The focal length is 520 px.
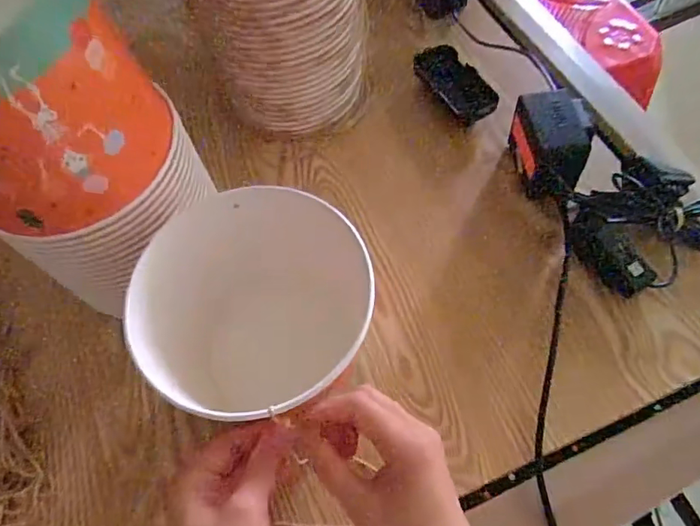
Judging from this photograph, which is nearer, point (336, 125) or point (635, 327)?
point (635, 327)

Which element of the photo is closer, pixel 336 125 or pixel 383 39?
pixel 336 125

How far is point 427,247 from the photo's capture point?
0.507 meters

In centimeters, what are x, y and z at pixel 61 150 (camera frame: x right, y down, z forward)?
(-17.5, -6.8, 31.6)

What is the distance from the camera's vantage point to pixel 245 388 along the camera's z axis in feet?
1.446

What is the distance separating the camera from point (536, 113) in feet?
1.601

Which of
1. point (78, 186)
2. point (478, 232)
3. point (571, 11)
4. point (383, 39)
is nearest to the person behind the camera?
point (78, 186)

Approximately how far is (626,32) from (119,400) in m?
0.961

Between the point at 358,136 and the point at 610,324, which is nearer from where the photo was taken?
the point at 610,324

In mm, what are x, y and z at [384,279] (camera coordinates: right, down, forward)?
(33, 16, 490)

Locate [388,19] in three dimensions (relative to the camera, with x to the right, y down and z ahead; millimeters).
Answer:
(48, -305, 652)

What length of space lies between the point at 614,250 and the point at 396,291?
7.71 inches

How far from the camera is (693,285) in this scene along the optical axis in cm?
45.9

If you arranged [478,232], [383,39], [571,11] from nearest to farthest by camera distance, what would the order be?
1. [478,232]
2. [383,39]
3. [571,11]

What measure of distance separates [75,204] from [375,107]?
1.143ft

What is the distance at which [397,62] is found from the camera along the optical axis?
62.3cm

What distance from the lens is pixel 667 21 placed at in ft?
6.679

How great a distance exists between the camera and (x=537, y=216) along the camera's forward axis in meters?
0.494

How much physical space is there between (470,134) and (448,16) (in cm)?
18.9

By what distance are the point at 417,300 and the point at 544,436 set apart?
15.3 cm

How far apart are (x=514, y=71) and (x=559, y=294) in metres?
0.303

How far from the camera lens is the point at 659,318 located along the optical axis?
0.450 m

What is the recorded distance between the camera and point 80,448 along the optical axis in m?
0.441
